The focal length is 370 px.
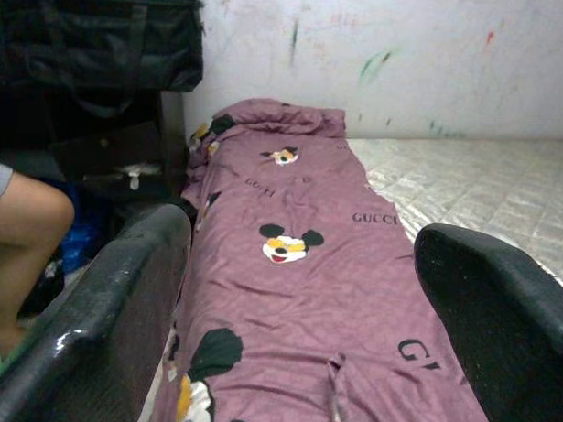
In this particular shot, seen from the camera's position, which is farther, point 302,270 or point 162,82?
point 162,82

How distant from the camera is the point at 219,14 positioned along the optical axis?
4.070 ft

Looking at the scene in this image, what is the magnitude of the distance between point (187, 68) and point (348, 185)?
529 mm

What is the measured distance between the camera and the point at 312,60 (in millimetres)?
1341

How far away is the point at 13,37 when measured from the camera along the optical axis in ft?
2.83

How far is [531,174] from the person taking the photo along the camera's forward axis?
1.22 meters

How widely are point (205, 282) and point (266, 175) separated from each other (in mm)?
435

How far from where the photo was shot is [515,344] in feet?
0.21

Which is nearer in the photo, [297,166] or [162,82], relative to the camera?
[162,82]

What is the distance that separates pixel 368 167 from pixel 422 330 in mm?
715

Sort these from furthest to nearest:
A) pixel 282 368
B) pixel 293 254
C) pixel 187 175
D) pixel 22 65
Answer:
pixel 187 175
pixel 22 65
pixel 293 254
pixel 282 368

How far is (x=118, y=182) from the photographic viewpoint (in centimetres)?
108.1

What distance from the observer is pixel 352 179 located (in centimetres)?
104.8

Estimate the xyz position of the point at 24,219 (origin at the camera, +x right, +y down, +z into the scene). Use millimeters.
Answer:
(-525, 17, 754)

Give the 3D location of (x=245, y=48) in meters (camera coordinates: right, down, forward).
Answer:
(-0.126, -0.573, 1.295)

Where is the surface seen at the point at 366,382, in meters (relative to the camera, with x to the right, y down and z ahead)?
(0.099, 0.200, 0.433)

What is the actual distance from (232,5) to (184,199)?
66.9 centimetres

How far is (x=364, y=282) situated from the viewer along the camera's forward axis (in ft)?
2.24

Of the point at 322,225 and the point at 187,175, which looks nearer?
the point at 322,225

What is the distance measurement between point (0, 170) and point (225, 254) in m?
0.48

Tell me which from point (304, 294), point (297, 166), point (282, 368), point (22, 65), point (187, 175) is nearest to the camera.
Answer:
point (282, 368)

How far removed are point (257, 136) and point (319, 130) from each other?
227mm

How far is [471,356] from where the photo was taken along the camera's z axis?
3.07 inches
